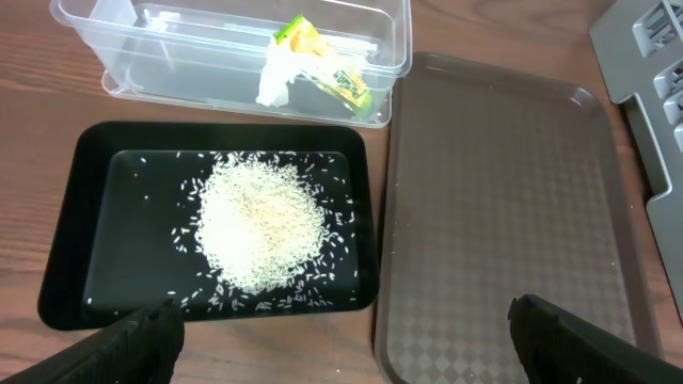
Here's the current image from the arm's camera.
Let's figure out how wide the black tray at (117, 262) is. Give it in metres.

My estimate is 0.186 m.

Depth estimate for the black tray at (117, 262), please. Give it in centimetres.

Its depth is about 31.4 cm.

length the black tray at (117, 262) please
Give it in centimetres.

Best guess, 27.2 cm.

